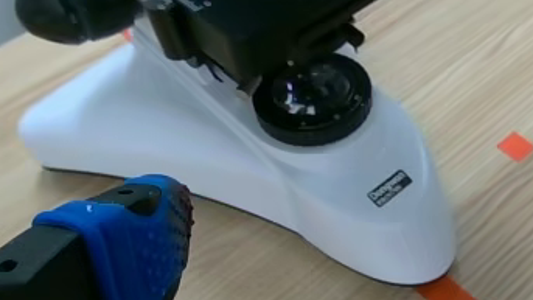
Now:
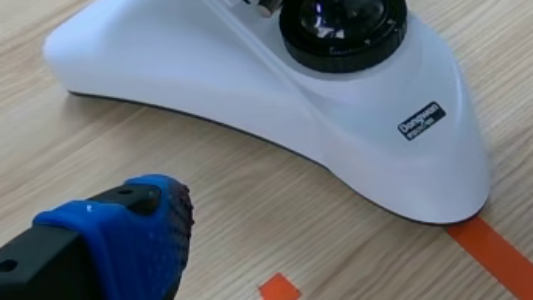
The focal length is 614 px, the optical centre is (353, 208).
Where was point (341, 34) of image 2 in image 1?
[311, 110]
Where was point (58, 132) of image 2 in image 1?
[33, 207]
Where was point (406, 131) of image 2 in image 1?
[375, 198]
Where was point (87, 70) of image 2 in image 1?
[63, 147]
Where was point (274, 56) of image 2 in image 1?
[248, 131]
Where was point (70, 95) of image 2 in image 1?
[44, 170]
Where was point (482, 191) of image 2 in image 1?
[449, 252]
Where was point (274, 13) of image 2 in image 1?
[249, 94]
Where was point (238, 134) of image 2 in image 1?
[212, 204]
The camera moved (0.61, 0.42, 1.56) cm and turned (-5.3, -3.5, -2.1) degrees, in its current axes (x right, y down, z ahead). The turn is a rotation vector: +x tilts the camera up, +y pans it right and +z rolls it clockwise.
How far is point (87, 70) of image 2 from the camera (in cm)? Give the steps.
In image 1: (63, 147)
Lens distortion: small
With the camera's turn undone = (63, 147) rotated by (5.3, 3.5, 2.1) degrees = (107, 81)
Disparity in x = 107 − 87 = 20 px
Pixels from centre = 107 − 353 = -246 px
Depth = (focal length × move right − pixels from centre × move ahead) / disparity = (614 × 0.61 − (-246) × 1.56) / 20 = (374.54 − (-383.76)) / 20 = 758.3 / 20 = 37.9 cm
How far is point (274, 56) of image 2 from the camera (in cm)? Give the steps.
In image 1: (248, 131)
Lens distortion: small
With the camera's turn undone = (248, 131) rotated by (5.3, 3.5, 2.1) degrees = (289, 70)
Disparity in x = 289 − 274 = 15 px
Pixels from centre = 289 − 353 = -64 px
Depth = (focal length × move right − pixels from centre × move ahead) / disparity = (614 × 0.61 − (-64) × 1.56) / 15 = (374.54 − (-99.84)) / 15 = 474.38 / 15 = 31.6 cm
